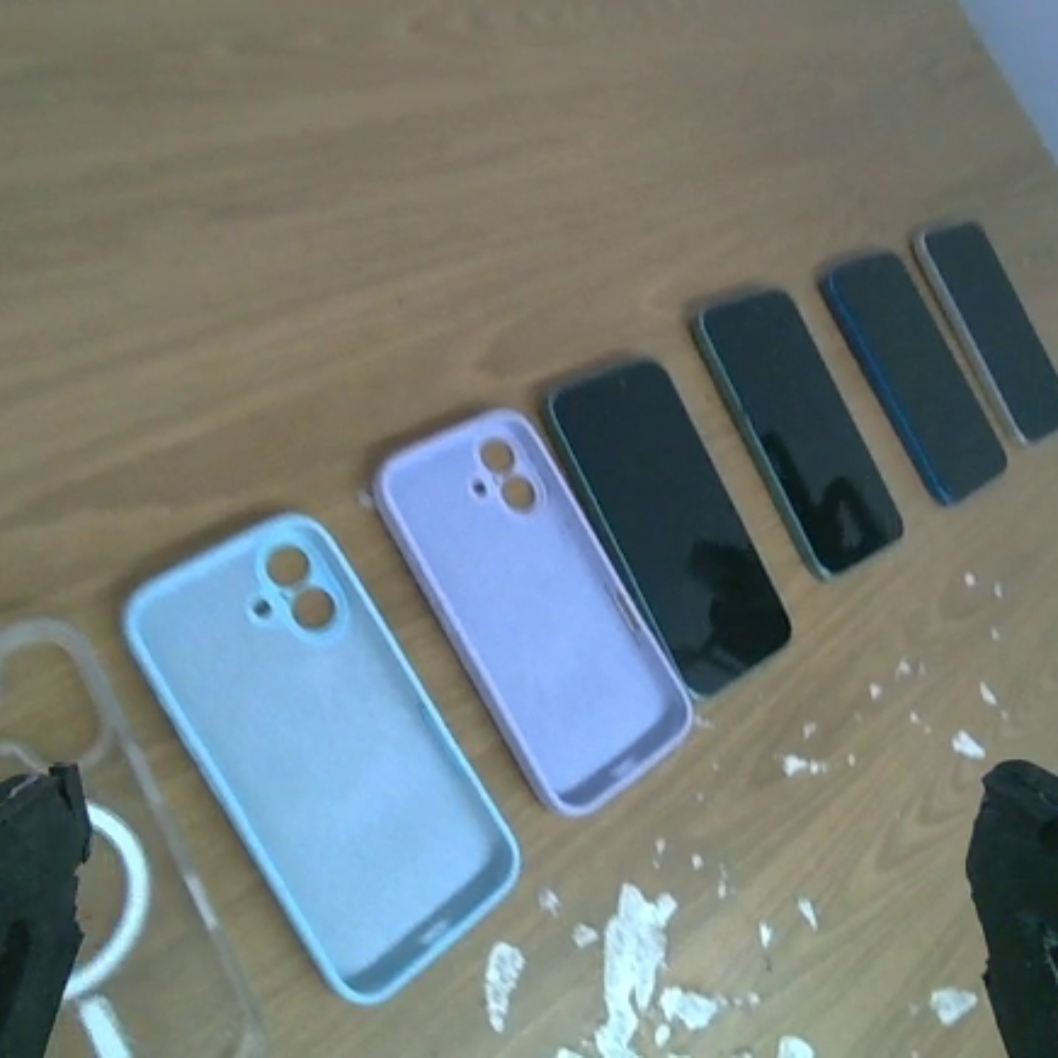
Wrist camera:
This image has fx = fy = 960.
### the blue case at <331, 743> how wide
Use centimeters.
7.8

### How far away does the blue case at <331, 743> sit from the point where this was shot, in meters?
0.321

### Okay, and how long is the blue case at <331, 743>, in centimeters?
15.2

